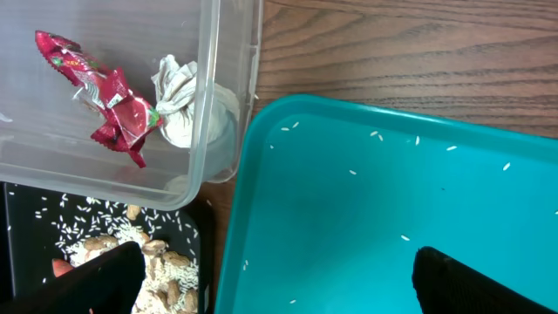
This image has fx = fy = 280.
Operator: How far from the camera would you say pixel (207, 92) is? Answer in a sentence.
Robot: The camera's distance to pixel (207, 92) comes out to 14.1 centimeters.
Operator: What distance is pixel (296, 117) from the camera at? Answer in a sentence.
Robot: Relative to the camera, pixel (296, 117) sits at a depth of 23.4 centimeters.
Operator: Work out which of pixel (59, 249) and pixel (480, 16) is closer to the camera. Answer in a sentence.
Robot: Of pixel (480, 16) and pixel (59, 249), the one nearer the lens is pixel (480, 16).
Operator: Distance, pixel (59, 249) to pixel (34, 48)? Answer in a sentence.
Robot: Measured point to point, pixel (59, 249) and pixel (34, 48) are 21.3 centimeters apart.
